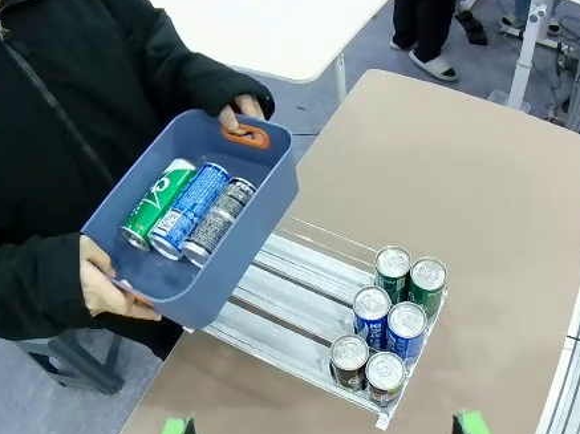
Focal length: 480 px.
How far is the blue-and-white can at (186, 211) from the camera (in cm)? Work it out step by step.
Actual span ≈ 14.1 cm
Endpoints: (160, 253), (216, 165)
Span in the image = √((216 − 160)² + (253 − 165)²) = 104 px
Distance from the camera = focal length × actual span ÷ span in the image = 480 × 14.1 ÷ 104 = 65.1 cm
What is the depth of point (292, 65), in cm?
113.3
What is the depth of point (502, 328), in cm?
75.4
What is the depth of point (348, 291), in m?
0.800
